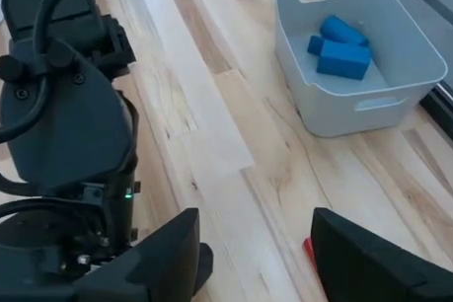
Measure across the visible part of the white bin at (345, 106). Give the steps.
Actual span ≈ 17.6 cm
Edges: (280, 62), (444, 62)
Span in the image = 444 - 280 = 164 px
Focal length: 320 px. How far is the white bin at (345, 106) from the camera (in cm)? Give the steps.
Depth = focal length · actual span / span in the image = 320 · 17.6 / 164 = 34.3 cm
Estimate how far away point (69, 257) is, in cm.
18.7
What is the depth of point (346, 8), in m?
0.435
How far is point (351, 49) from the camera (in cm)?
40.3
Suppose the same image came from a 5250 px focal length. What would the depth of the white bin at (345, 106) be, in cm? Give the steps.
Depth = focal length · actual span / span in the image = 5250 · 17.6 / 164 = 563.4 cm
